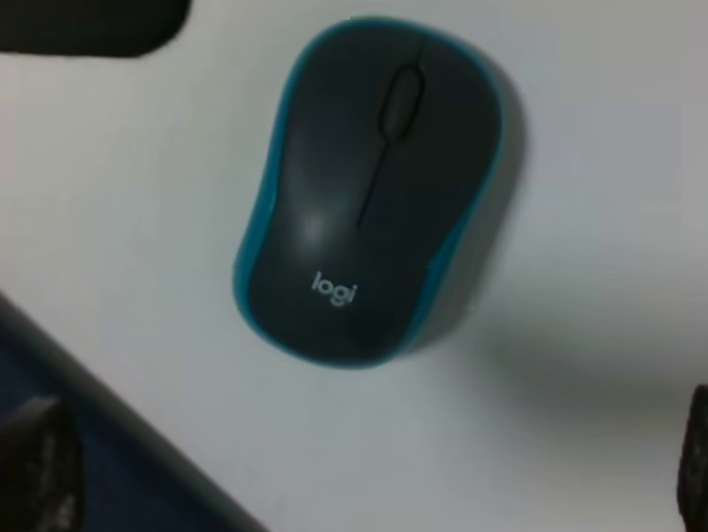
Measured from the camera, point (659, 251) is 22.4 cm away.
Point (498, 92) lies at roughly 20.4 cm from the camera.
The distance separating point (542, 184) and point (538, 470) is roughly 9.2 cm.
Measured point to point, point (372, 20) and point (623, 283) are 10.3 cm apart.
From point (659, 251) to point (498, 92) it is 6.7 cm.
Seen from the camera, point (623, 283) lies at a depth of 22.8 cm.
